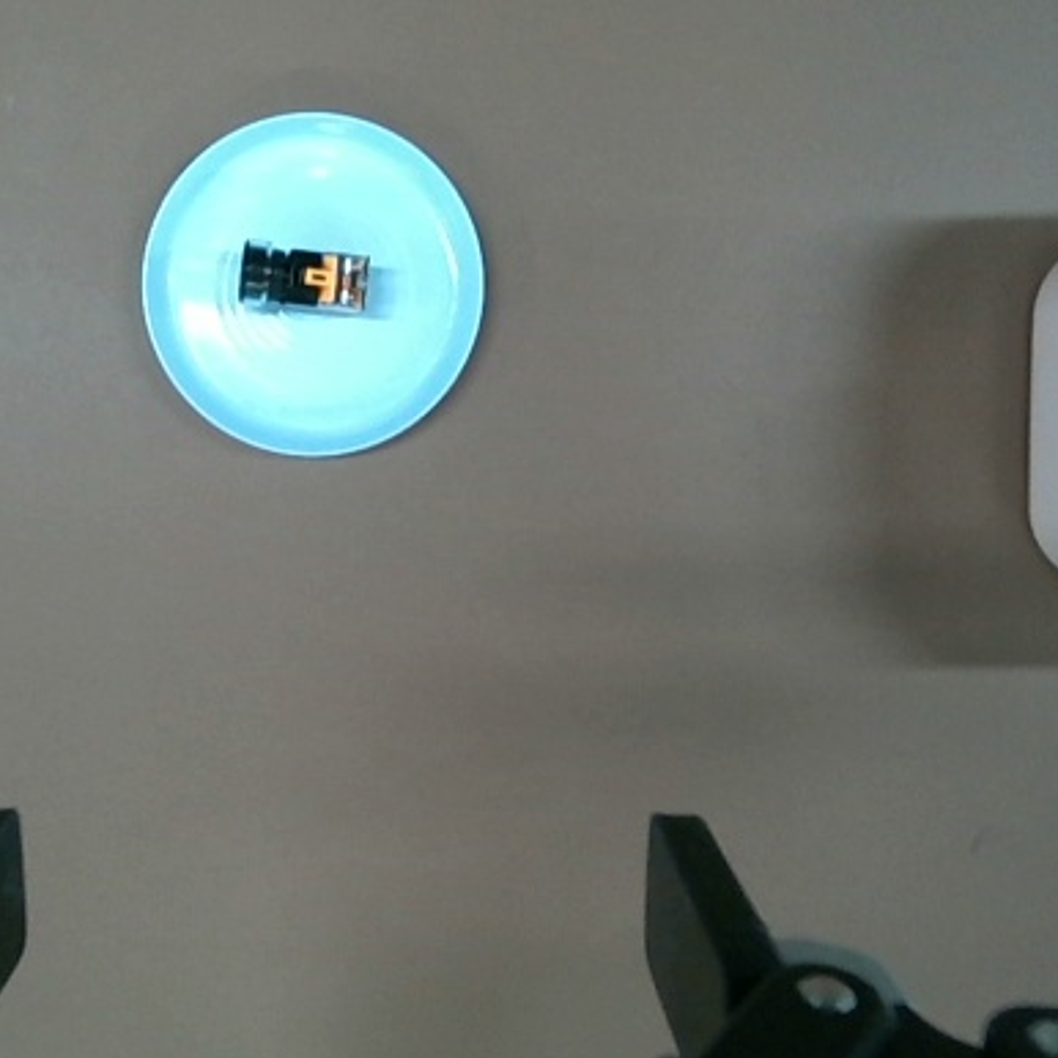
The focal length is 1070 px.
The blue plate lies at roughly 0.594 m from the camera.
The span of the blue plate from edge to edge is 0.186 m.
